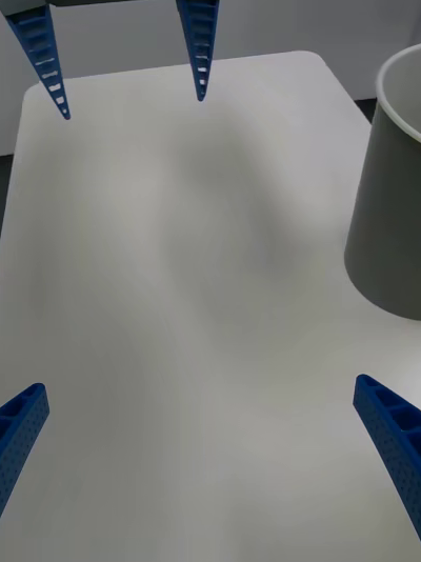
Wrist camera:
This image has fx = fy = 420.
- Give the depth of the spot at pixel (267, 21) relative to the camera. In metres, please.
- Approximately 1.619 metres
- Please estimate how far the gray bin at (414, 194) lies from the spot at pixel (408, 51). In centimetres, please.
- Approximately 15.0 centimetres
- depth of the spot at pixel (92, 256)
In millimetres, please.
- Approximately 541 millimetres
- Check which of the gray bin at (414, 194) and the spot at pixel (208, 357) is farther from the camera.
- The spot at pixel (208, 357)
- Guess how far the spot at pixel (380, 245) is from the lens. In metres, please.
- Approximately 0.424 metres
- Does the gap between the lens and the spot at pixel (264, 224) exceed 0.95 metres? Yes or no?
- No
